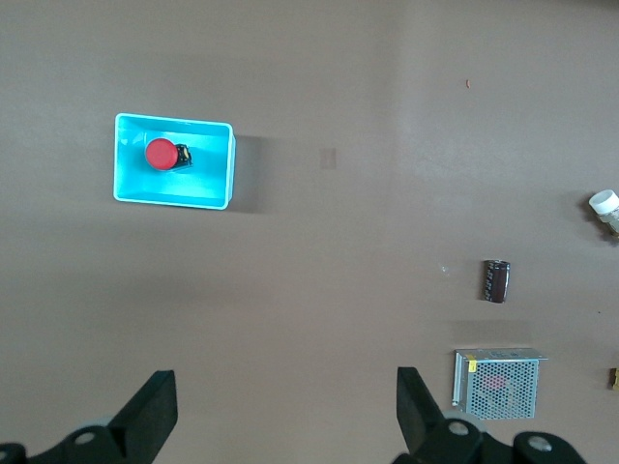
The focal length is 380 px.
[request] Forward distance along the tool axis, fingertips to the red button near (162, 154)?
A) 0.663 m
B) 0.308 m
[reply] B
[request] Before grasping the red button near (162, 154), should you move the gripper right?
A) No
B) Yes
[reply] A
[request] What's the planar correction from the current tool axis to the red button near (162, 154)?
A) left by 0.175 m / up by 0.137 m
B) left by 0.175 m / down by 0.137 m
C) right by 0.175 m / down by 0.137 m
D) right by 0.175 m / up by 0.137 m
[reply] A
